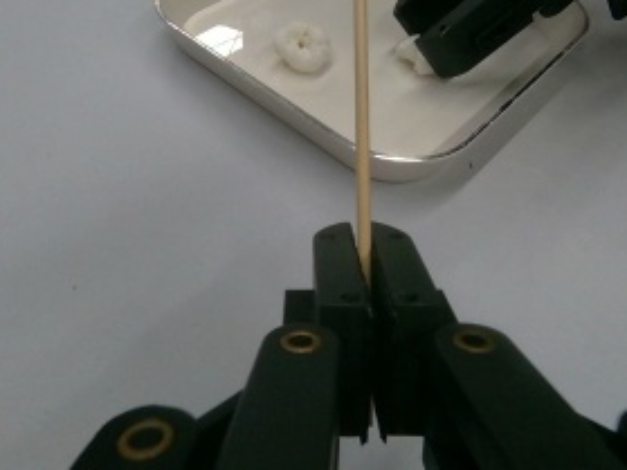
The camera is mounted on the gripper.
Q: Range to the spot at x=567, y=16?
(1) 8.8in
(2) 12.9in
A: 1
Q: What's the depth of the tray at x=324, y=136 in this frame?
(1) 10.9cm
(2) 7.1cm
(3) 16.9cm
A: 3
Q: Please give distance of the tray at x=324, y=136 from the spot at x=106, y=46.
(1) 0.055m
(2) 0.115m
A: 2
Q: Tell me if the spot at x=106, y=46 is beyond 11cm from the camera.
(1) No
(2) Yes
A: 2
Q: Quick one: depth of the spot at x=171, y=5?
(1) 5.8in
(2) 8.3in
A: 2
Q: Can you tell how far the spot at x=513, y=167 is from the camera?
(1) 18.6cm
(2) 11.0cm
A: 1
